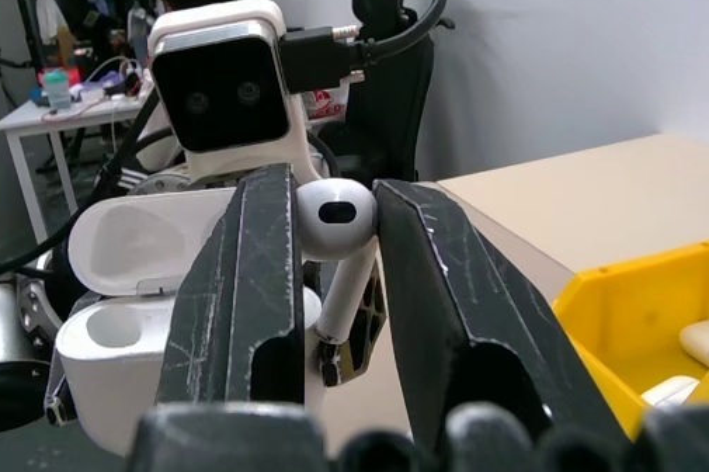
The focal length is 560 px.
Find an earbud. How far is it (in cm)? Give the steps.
Pixel: (337, 208)
Endpoints: (334, 178), (340, 259)
Size in the image = sqrt((340 - 334)^2 + (259 - 178)^2) = 81 px
Physical size: about 1.5 cm
Distance = focal length * physical size / size in the image = 560 * 1.5 / 81 = 10.4 cm
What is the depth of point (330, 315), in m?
0.13
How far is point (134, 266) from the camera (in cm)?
16.7
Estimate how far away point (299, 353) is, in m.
0.06
